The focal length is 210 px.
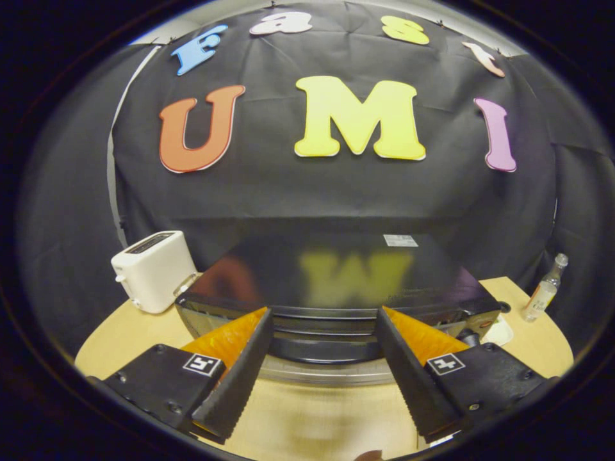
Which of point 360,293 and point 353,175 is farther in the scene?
point 353,175

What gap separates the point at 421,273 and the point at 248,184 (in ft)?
1.48

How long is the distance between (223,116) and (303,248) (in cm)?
47.9

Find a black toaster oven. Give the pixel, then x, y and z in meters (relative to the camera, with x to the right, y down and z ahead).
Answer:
(327,272), at (0.020, 0.051, 0.212)

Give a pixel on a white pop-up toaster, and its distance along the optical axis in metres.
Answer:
[154, 268], 0.351 metres

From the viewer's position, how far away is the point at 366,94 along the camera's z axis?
1.339 feet

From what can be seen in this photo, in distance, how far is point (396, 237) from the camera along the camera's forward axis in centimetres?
30.8

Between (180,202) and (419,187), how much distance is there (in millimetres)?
670

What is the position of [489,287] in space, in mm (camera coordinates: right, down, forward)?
(489, 177, 372)

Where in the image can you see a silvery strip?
(327, 372)

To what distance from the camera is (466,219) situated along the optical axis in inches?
18.27

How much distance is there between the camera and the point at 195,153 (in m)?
0.48

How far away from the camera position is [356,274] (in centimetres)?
20.5

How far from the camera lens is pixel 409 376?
0.06m

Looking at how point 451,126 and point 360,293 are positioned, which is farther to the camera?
point 451,126

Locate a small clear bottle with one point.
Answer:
(544,291)

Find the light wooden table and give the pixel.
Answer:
(320, 415)

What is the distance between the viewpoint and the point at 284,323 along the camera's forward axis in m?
0.15

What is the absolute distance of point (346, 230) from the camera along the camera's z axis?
50.9 cm

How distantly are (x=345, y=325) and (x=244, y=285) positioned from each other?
106 millimetres

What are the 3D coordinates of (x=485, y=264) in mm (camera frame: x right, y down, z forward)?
(602, 133, 496)

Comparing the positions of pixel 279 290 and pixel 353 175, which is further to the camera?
pixel 353 175
